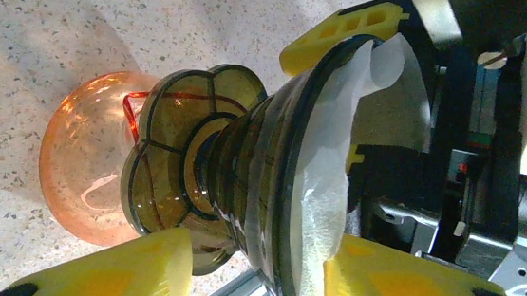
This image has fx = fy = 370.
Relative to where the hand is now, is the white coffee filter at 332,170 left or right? Right.
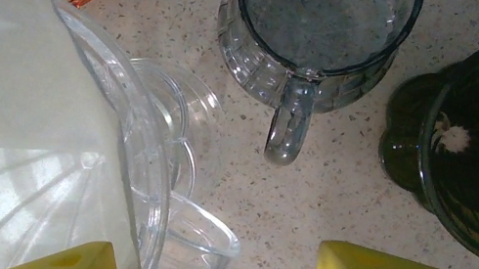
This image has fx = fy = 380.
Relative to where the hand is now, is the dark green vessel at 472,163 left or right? Right.
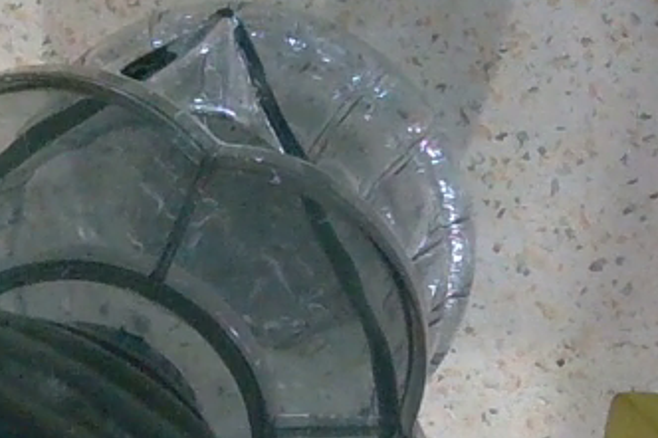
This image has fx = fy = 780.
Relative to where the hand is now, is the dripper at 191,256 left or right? Left.
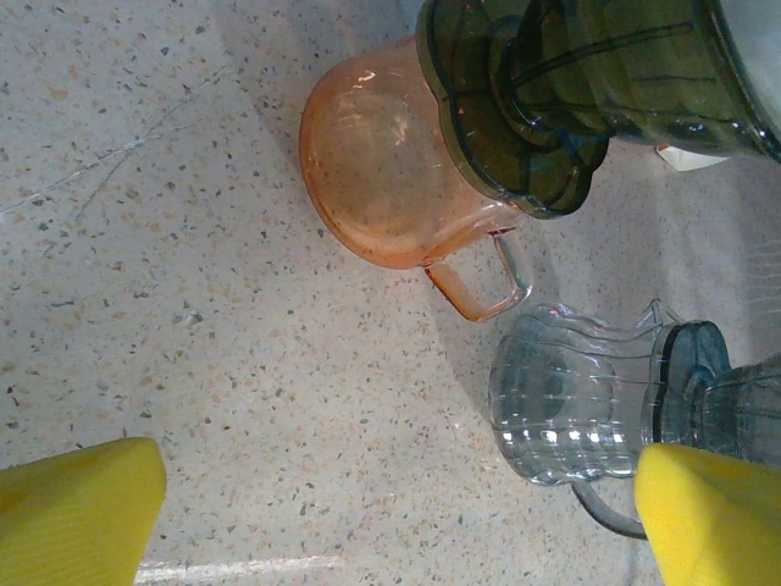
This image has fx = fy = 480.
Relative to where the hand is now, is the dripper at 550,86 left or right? Right.
